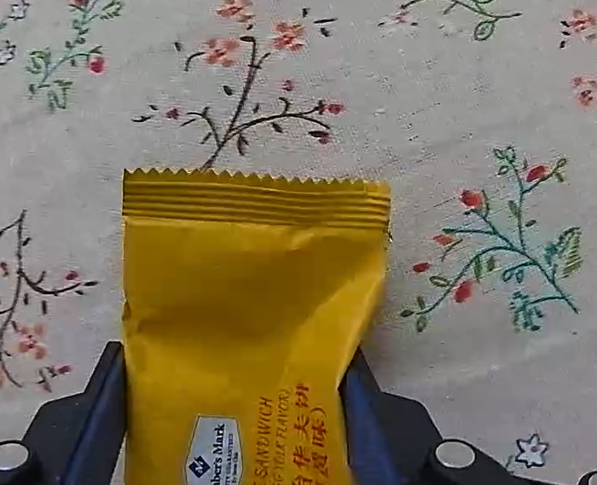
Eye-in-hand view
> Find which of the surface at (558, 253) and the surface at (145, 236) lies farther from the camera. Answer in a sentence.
Comparing the surface at (145, 236) and the surface at (558, 253), the more distant object is the surface at (558, 253).
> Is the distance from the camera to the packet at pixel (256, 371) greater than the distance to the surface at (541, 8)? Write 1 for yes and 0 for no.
0
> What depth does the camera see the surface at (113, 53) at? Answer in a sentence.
Along the camera's viewing axis, the surface at (113, 53) is 0.149 meters out.
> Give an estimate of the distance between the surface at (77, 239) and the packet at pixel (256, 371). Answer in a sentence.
As the crow flies, the surface at (77, 239) to the packet at pixel (256, 371) is 0.071 meters.
